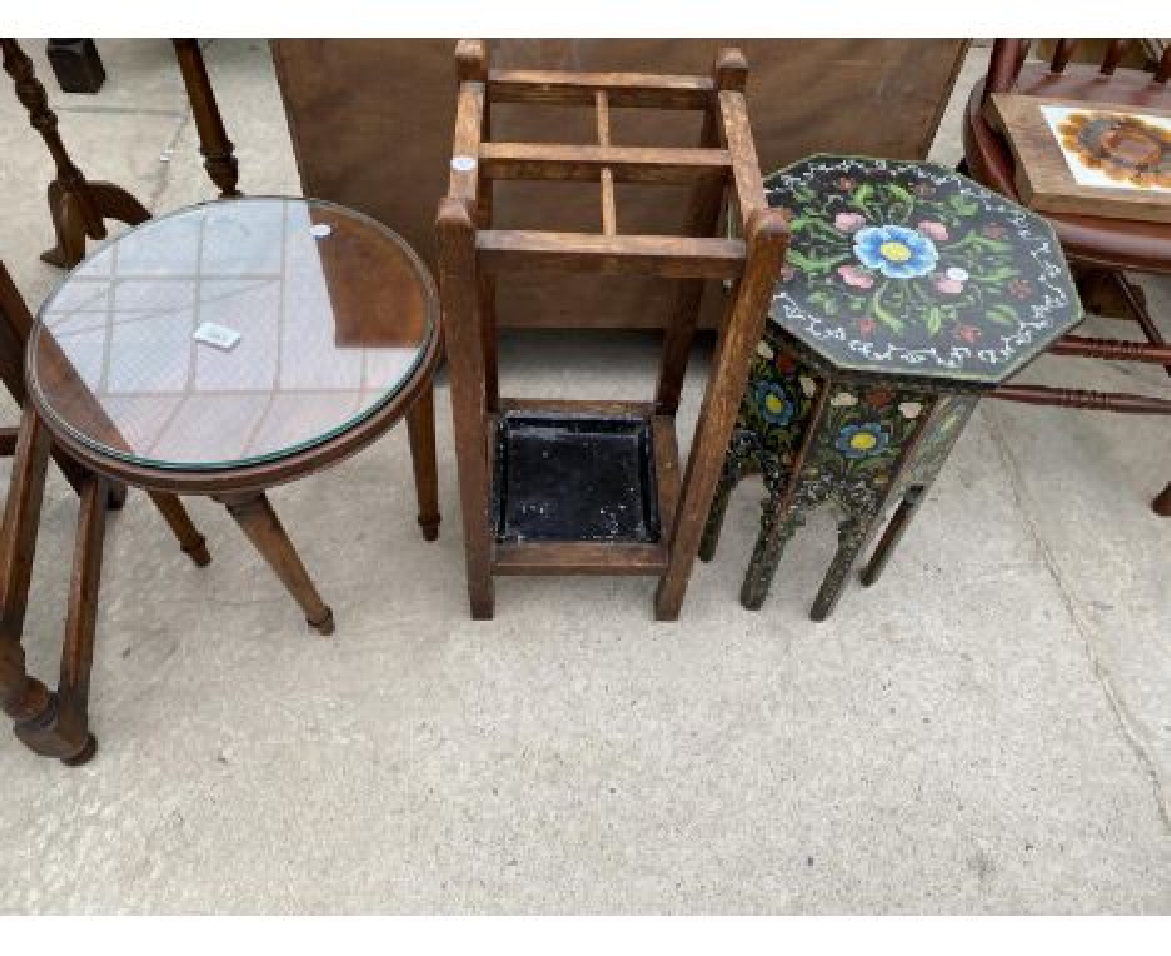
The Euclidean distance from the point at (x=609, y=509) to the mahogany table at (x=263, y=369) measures 0.5 m.
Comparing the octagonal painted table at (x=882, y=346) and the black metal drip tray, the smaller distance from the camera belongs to the octagonal painted table.
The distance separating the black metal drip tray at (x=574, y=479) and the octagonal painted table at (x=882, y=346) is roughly 0.5 m.
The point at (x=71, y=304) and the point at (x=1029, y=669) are 1.3 m apart.
